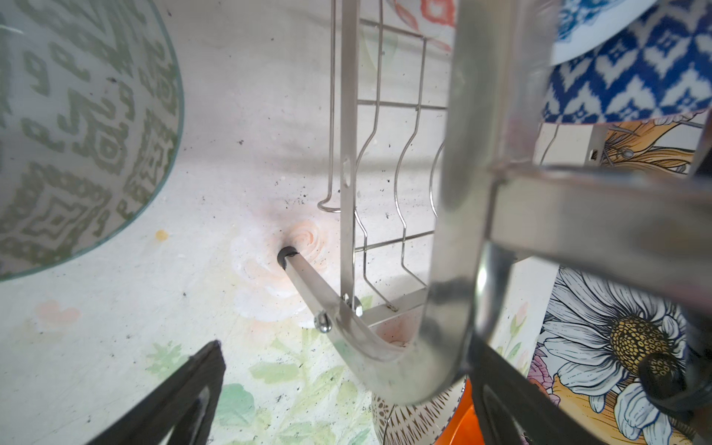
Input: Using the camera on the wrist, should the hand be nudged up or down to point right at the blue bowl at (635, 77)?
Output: Up, in its own frame.
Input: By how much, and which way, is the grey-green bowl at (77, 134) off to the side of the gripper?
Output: It's 12.3cm left.
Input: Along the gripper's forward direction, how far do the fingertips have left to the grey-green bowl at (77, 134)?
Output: Roughly 5.8cm.
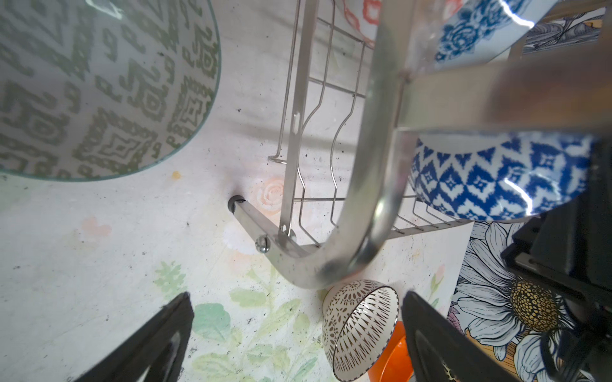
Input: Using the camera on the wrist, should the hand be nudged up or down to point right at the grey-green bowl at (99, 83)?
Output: Up, in its own frame.
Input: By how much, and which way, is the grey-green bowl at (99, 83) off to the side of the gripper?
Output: It's 11.5cm left.
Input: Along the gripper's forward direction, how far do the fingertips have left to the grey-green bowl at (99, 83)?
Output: Roughly 7.8cm.
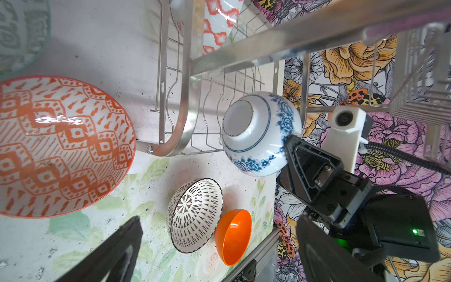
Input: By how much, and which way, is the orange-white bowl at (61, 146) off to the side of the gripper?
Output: It's 17.3cm left.
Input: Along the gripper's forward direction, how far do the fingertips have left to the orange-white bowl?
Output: Roughly 9.2cm.
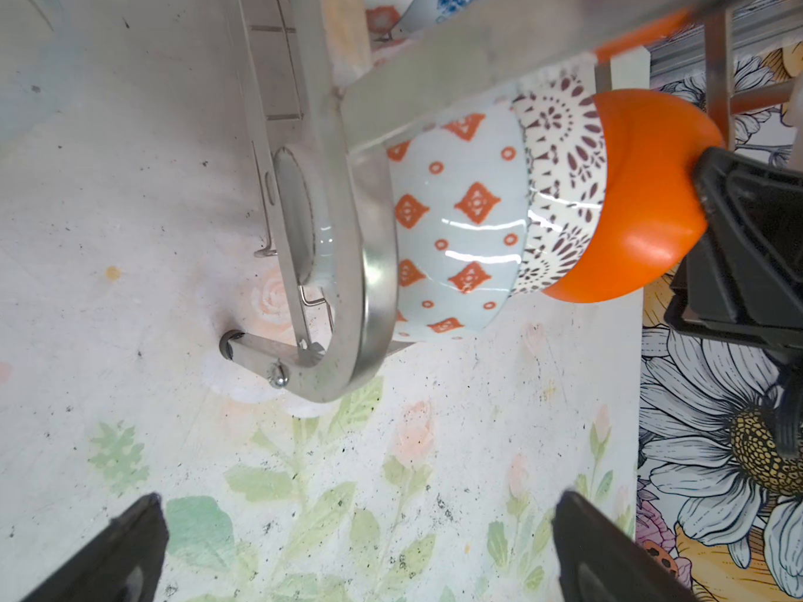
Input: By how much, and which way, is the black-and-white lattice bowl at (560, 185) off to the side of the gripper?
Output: It's 7.6cm right.
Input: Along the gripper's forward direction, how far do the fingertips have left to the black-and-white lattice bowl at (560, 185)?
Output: Roughly 8.7cm.
